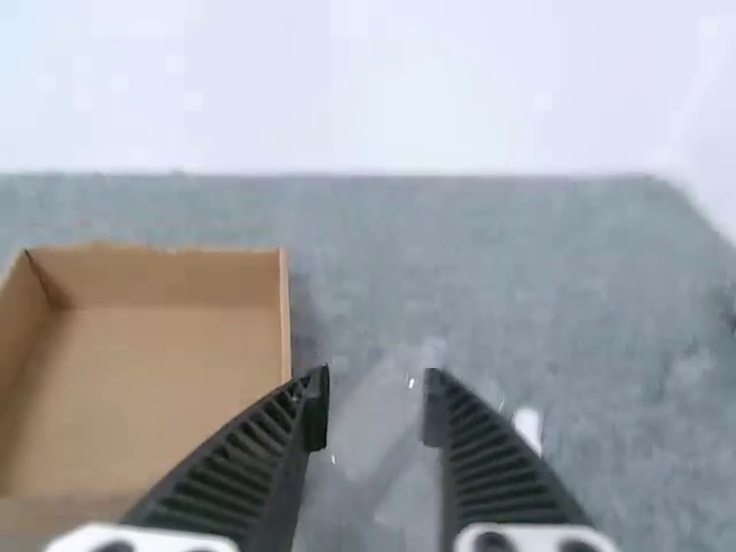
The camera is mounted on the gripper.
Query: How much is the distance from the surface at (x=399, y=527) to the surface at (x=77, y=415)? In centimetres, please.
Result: 18.7
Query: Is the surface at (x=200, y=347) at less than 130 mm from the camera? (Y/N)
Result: N
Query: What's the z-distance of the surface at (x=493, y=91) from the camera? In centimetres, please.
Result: 49.6
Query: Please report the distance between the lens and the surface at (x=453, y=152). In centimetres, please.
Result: 53.5
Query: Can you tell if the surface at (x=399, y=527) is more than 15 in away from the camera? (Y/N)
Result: N
